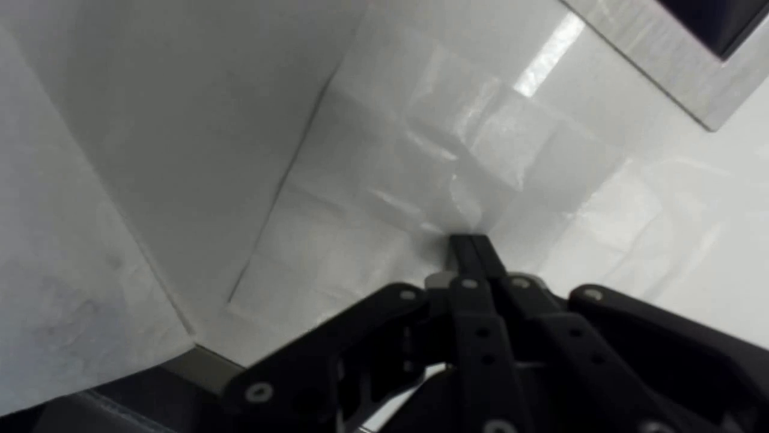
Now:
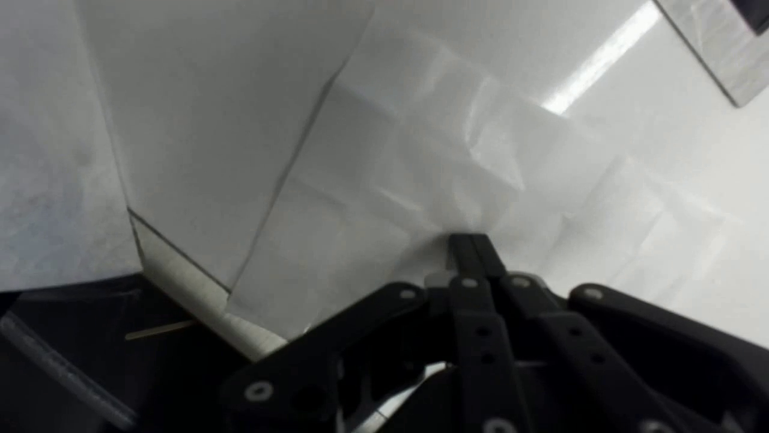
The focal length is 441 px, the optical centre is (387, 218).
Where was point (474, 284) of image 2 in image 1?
on the gripper
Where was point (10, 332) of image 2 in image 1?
hidden
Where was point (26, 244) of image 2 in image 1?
[83, 344]
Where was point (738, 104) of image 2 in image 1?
[711, 129]
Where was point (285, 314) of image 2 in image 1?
hidden
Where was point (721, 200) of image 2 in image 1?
[704, 212]
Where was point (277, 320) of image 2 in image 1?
hidden
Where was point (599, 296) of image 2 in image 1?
on the gripper
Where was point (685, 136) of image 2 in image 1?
[664, 162]
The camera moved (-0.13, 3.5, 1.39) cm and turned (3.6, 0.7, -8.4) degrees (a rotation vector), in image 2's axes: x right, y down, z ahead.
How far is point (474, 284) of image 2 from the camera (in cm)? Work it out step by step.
Same point in image 1: it moves with the camera, so can't triangulate
Estimated depth ≈ 12.7 cm
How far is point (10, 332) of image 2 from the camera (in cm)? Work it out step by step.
Same point in image 1: hidden, so can't triangulate
Estimated depth ≈ 38.1 cm
